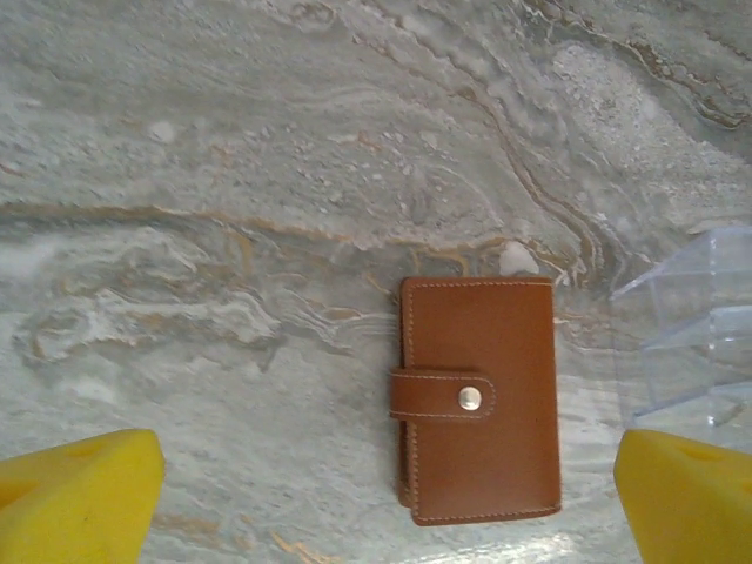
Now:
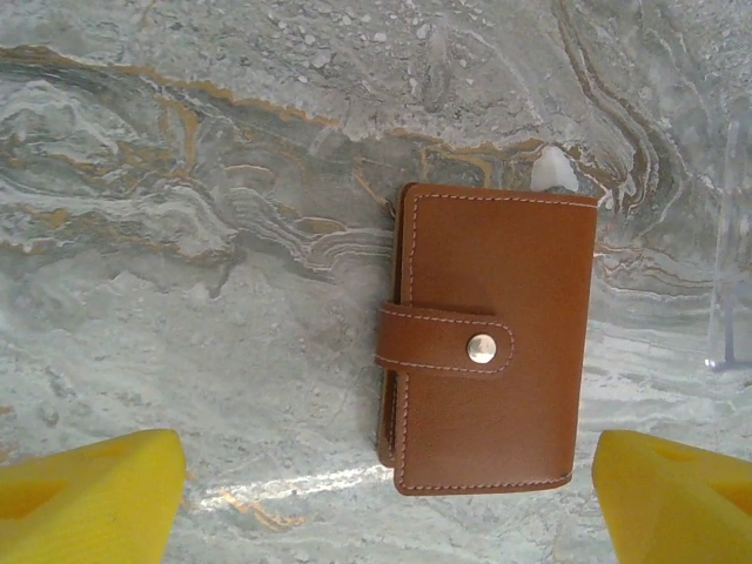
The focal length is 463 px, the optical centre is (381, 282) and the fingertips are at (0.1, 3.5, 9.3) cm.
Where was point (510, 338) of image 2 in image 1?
[491, 389]
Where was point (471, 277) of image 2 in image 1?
[458, 344]
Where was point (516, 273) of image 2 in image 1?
[492, 338]
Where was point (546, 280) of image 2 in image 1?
[517, 343]
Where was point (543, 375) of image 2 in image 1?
[522, 418]
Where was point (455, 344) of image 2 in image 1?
[449, 396]
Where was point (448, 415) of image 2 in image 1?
[450, 455]
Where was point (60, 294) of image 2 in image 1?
[153, 375]
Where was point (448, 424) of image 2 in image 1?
[450, 463]
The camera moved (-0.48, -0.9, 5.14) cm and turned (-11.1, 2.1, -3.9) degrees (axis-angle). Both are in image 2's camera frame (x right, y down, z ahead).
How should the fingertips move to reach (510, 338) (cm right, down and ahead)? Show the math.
In image 1: (491, 389)
Lens distortion: small
Corrected for the turn = (491, 389) rotated by (11.1, -2.1, 3.9) degrees = (466, 303)
Shift in x = 466 − 510 = -44 px
Pixels from centre = 466 − 381 = 85 px
Depth = (focal length × move right − pixels from centre × move ahead) / shift = (463 × (-0.48) − 85 × 5.14) / (-44) = (-222.24 − 436.9) / (-44) = -659.14 / (-44) = 15.0 cm
Right of the camera = (x − centre x) × depth / focal length = (510 − 381) × 15.0 / 463 = 4.2 cm
Down from the camera = (y − centre y) × depth / focal length = (338 − 282) × 15.0 / 463 = 1.8 cm
From the fingertips = (right, down, depth) − fingertips = (4.2, 1.8, 15.0) − (0.1, 3.5, 9.3) = (4.1, -1.7, 5.7) cm
If I closed now, would that point be between the fingertips? no
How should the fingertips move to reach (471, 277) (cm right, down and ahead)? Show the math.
In image 1: (458, 344)
Lens distortion: small
Corrected for the turn = (458, 344) rotated by (11.1, -2.1, 3.9) degrees = (439, 258)
Shift in x = 439 − 471 = -32 px
Pixels from centre = 439 − 381 = 58 px
Depth = (focal length × move right − pixels from centre × move ahead) / shift = (463 × (-0.48) − 58 × 5.14) / (-32) = (-222.24 − 298.12) / (-32) = -520.36 / (-32) = 16.3 cm
Right of the camera = (x − centre x) × depth / focal length = (471 − 381) × 16.3 / 463 = 3.2 cm
Down from the camera = (y − centre y) × depth / focal length = (277 − 282) × 16.3 / 463 = -0.2 cm
From the fingertips = (right, down, depth) − fingertips = (3.2, -0.2, 16.3) − (0.1, 3.5, 9.3) = (3.1, -3.7, 7.0) cm
If I closed now, would that point be between the fingertips? no
